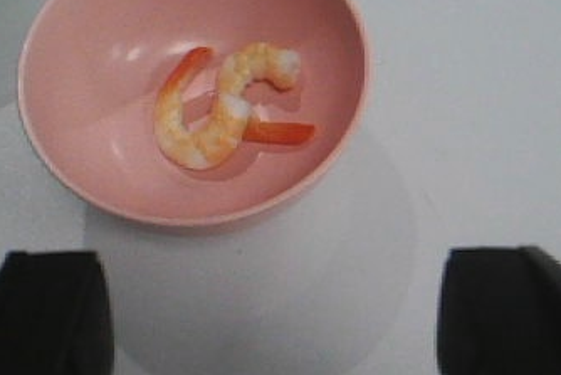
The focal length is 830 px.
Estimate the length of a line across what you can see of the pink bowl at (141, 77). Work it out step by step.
True size ≈ 13.2 cm
Opposite edges: (19, 77), (368, 77)
Size in pixels = 368 − 19 = 349 px
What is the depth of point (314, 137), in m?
0.34
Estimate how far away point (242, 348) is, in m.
0.32
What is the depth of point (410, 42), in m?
0.39
